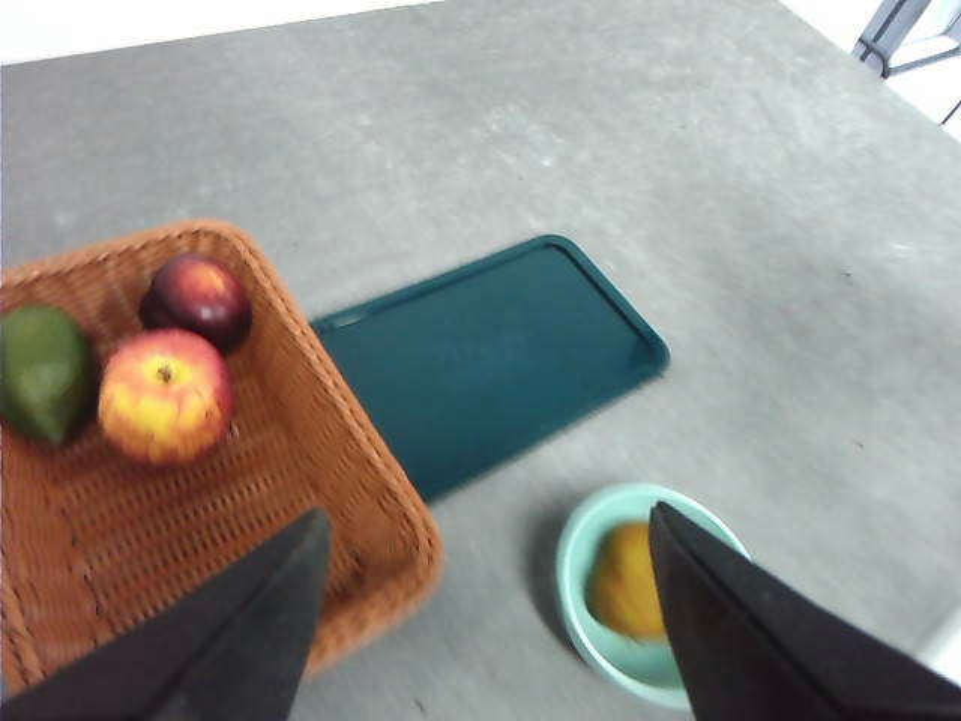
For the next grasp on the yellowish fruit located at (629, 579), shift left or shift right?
right
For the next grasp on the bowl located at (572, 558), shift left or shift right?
right
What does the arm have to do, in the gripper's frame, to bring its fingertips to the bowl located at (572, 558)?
right 49 mm; down 190 mm; forward 247 mm
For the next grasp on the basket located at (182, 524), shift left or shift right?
left
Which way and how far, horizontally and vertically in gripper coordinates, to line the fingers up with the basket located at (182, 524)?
left 178 mm; down 154 mm
